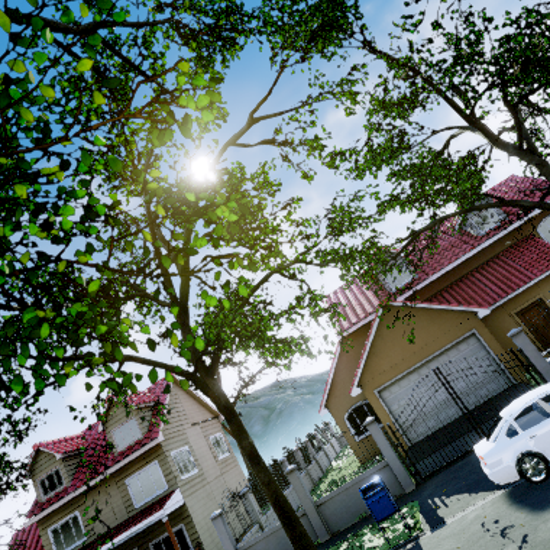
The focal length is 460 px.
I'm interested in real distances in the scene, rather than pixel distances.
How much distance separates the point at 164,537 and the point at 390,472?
12.4 metres

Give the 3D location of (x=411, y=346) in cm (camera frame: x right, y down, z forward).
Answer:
(603, 302, 2160)

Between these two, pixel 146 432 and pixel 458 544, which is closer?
pixel 458 544

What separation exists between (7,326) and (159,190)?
1850 millimetres

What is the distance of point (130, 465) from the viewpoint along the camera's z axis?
24285 millimetres

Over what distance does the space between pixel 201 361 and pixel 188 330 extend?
3.72ft

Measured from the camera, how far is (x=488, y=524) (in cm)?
1102

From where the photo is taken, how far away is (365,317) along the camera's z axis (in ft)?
90.9

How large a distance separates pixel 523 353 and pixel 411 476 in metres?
5.99

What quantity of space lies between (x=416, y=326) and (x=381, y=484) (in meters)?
9.53

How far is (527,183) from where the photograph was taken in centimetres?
2940

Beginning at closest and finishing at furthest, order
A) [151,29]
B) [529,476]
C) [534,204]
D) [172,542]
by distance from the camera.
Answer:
[151,29], [529,476], [534,204], [172,542]

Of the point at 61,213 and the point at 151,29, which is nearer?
the point at 61,213

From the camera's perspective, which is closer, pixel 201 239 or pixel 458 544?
pixel 201 239

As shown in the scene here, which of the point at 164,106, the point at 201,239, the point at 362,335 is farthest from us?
the point at 362,335

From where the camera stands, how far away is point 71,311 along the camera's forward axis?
4.21 m

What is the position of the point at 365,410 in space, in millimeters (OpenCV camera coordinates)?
(4975, 7357, 27509)

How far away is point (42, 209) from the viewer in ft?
11.4

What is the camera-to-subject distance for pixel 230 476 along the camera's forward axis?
29.0m

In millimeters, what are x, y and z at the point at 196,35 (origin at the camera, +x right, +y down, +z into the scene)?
(-1986, -6024, 10838)

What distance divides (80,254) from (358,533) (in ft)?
48.5

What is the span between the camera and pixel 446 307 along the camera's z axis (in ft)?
69.5

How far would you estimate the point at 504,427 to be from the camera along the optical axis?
11910 millimetres
